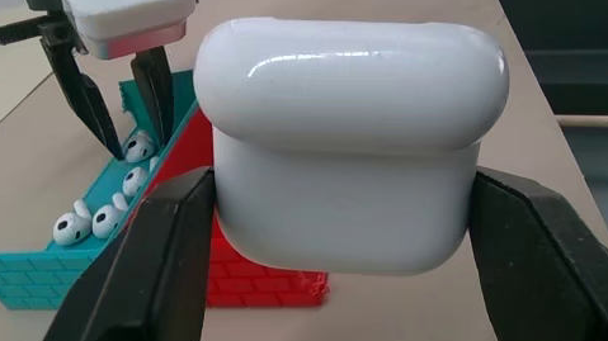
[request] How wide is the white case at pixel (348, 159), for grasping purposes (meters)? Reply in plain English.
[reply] A gripper closing on the white case at pixel (348, 159) needs an opening of about 0.048 m.
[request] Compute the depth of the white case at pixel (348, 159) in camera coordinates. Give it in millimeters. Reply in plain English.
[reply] The distance from the camera to the white case at pixel (348, 159) is 89 mm.
